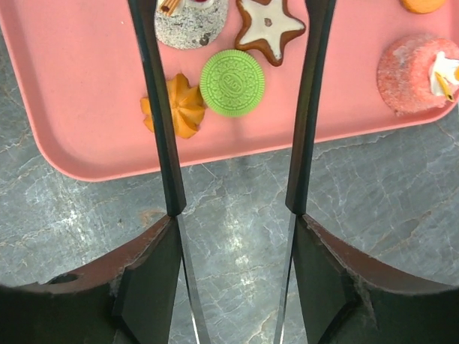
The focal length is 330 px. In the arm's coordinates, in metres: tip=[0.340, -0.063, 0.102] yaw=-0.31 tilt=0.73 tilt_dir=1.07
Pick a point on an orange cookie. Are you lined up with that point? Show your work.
Orange cookie: at (182, 114)
Going straight down, the gripper lands at: (217, 181)
Gap right in the image ≈ -0.024 m
Gap up in the image ≈ 0.048 m
Image right, in the arm's axes = (cos(yaw), sin(yaw)) = (cos(-0.31), sin(-0.31)) = (0.952, -0.305)
Image up, in the arm's axes = (-sin(yaw), cos(yaw)) = (0.305, 0.952)
Move = gap right × image right + gap up × image up = -0.024 × (0.952, -0.305) + 0.048 × (0.305, 0.952) = (-0.008, 0.053) m
Goal = tip + move = (0.340, -0.063) + (-0.008, 0.053) = (0.332, -0.010) m
Length of the move = √((-0.008)² + 0.053²) = 0.054 m
Lined up (within 0.02 m)? 0.054 ≥ 0.02, so no
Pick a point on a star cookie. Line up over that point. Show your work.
Star cookie: at (271, 22)
Going straight down, the gripper lands at: (217, 181)
Gap right in the image ≈ 0.036 m
Gap up in the image ≈ 0.107 m
Image right, in the arm's axes = (cos(yaw), sin(yaw)) = (cos(-0.31), sin(-0.31)) = (0.952, -0.305)
Image up, in the arm's axes = (-sin(yaw), cos(yaw)) = (0.305, 0.952)
Move = gap right × image right + gap up × image up = 0.036 × (0.952, -0.305) + 0.107 × (0.305, 0.952) = (0.067, 0.091) m
Goal = tip + move = (0.340, -0.063) + (0.067, 0.091) = (0.407, 0.028) m
Length of the move = √(0.067² + 0.091²) = 0.113 m
Lined up already (within 0.02 m)? 0.113 ≥ 0.02, so no
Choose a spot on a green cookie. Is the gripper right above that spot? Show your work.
Green cookie: at (232, 73)
Going straight down, the gripper lands at: (217, 181)
Gap right in the image ≈ 0.009 m
Gap up in the image ≈ 0.075 m
Image right, in the arm's axes = (cos(yaw), sin(yaw)) = (cos(-0.31), sin(-0.31)) = (0.952, -0.305)
Image up, in the arm's axes = (-sin(yaw), cos(yaw)) = (0.305, 0.952)
Move = gap right × image right + gap up × image up = 0.009 × (0.952, -0.305) + 0.075 × (0.305, 0.952) = (0.031, 0.069) m
Goal = tip + move = (0.340, -0.063) + (0.031, 0.069) = (0.371, 0.006) m
Length of the move = √(0.031² + 0.069²) = 0.076 m
Lined up (within 0.02 m)? 0.076 ≥ 0.02, so no
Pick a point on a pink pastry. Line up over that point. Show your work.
Pink pastry: at (419, 73)
Going straight down, the gripper lands at: (217, 181)
Gap right in the image ≈ 0.133 m
Gap up in the image ≈ 0.075 m
Image right, in the arm's axes = (cos(yaw), sin(yaw)) = (cos(-0.31), sin(-0.31)) = (0.952, -0.305)
Image up, in the arm's axes = (-sin(yaw), cos(yaw)) = (0.305, 0.952)
Move = gap right × image right + gap up × image up = 0.133 × (0.952, -0.305) + 0.075 × (0.305, 0.952) = (0.149, 0.031) m
Goal = tip + move = (0.340, -0.063) + (0.149, 0.031) = (0.489, -0.032) m
Length of the move = √(0.149² + 0.031²) = 0.152 m
Lined up already (within 0.02 m)? 0.152 ≥ 0.02, so no
